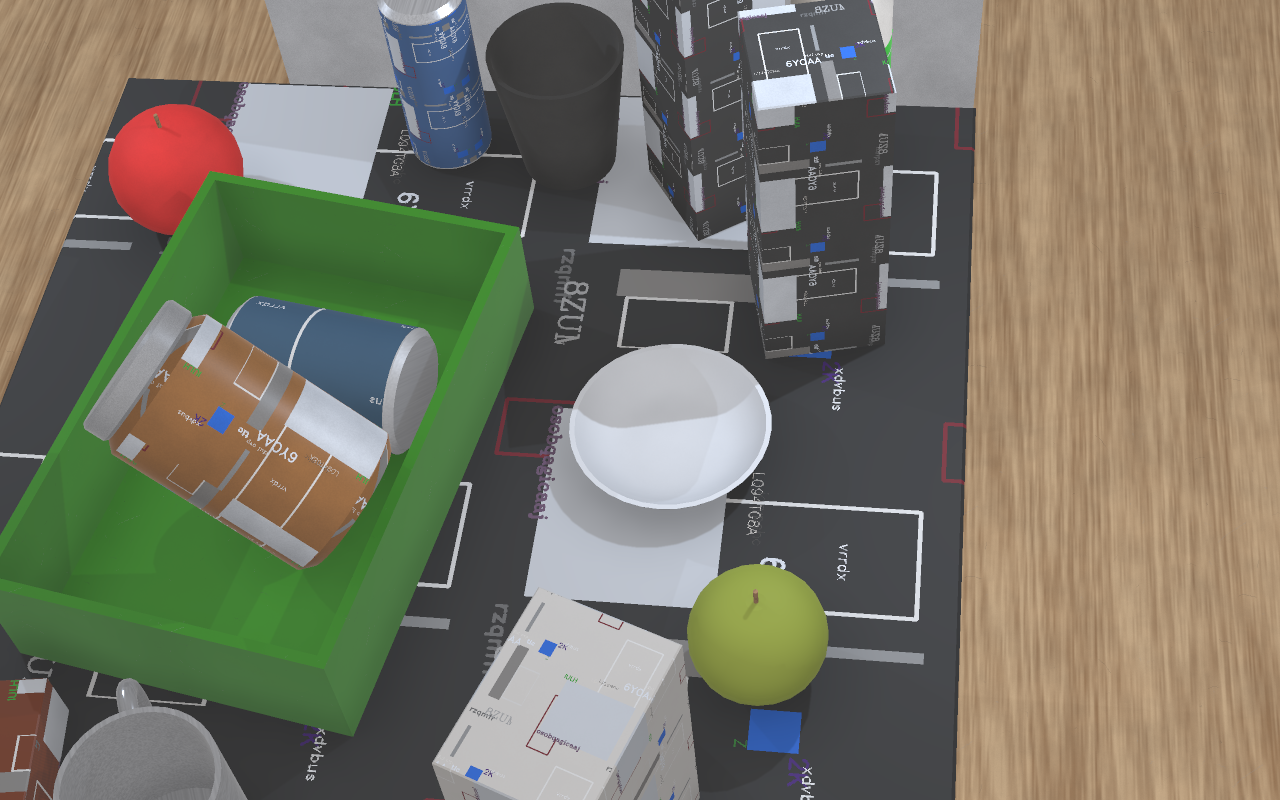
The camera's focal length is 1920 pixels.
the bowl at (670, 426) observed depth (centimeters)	112
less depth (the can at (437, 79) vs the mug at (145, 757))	mug
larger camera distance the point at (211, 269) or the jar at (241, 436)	point at (211, 269)
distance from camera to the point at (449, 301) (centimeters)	119
